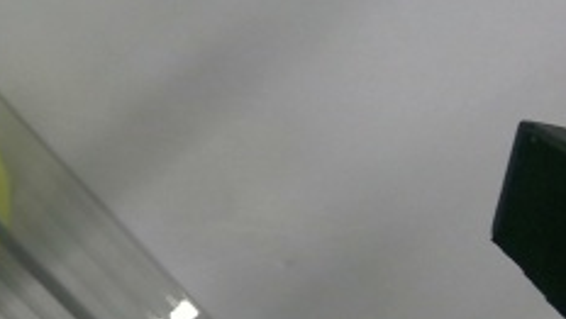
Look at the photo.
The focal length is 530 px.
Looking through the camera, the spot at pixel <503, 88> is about 8.0 inches away.
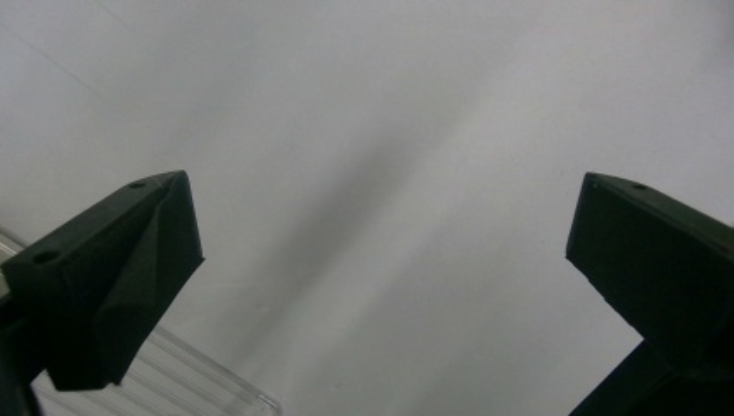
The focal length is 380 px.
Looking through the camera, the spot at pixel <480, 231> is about 6.9 inches away.
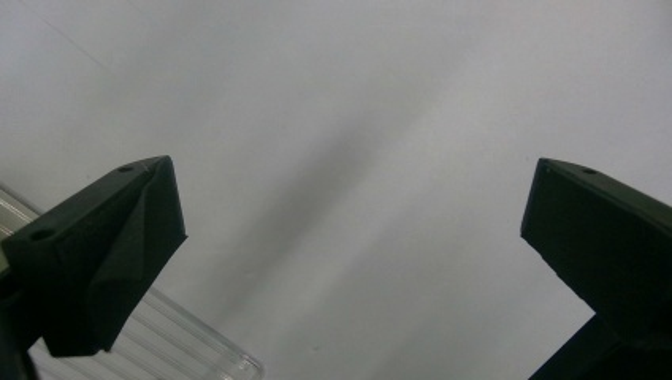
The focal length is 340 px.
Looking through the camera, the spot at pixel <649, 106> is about 6.9 inches away.
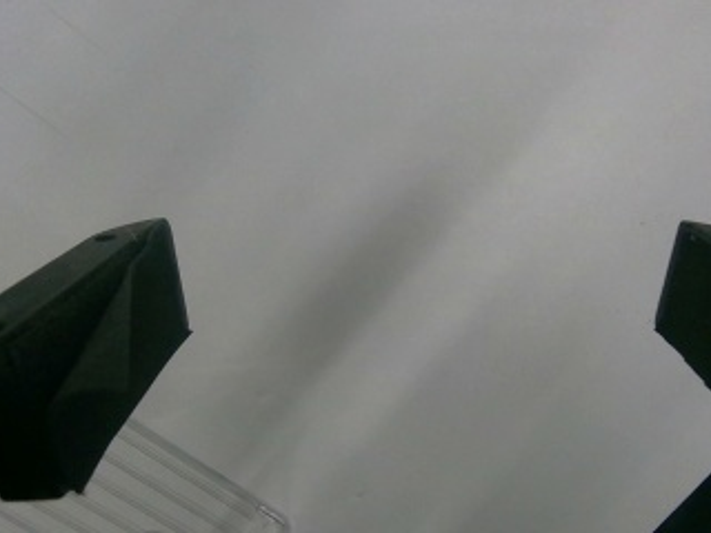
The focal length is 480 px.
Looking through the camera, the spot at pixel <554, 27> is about 6.1 inches away.
